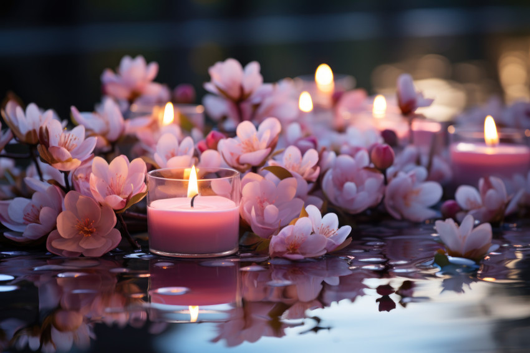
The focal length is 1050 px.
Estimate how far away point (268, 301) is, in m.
0.634
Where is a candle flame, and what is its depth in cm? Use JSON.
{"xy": [192, 183], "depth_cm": 68.9}
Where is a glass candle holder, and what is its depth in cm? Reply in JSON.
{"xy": [194, 213], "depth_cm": 68.4}
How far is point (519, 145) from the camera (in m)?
0.874
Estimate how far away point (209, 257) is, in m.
0.699
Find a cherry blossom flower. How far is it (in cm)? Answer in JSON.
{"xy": [83, 228], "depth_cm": 69.6}
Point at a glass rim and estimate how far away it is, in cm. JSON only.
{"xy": [200, 168], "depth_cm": 71.9}
